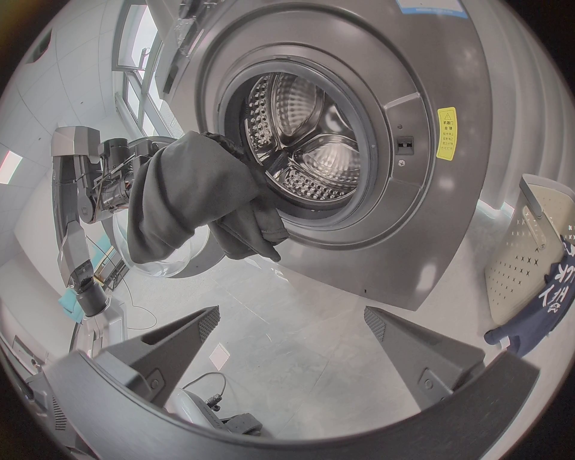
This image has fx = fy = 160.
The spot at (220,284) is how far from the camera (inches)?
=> 30.3in.
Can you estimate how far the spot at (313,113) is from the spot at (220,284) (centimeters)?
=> 86.9cm.
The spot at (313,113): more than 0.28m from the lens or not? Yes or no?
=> Yes.
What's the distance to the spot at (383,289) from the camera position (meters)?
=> 0.350m.
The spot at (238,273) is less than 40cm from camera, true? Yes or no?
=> No.
